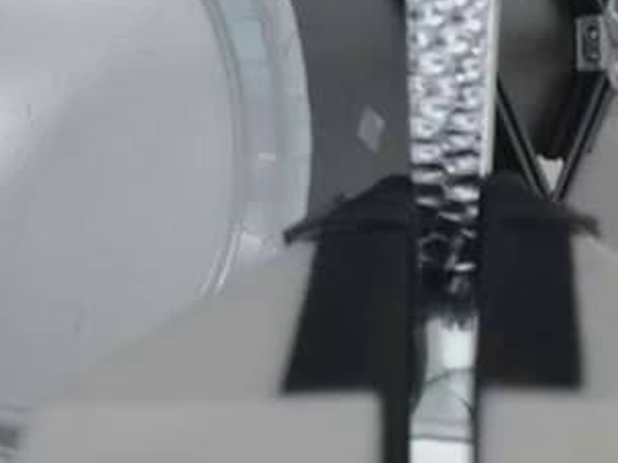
Query: How far back from the lens is the spot at (241, 237)? Answer in centimetres.
Result: 54.7
Query: need distance the spot at (129, 280) to the spot at (119, 313)
Answer in centimetres.
Result: 1.3
Query: Estimate the camera's range to the spot at (198, 153). Answer in centimetres.
Result: 52.8
Query: depth of the spot at (200, 27)
Answer in centimetres.
Result: 52.9
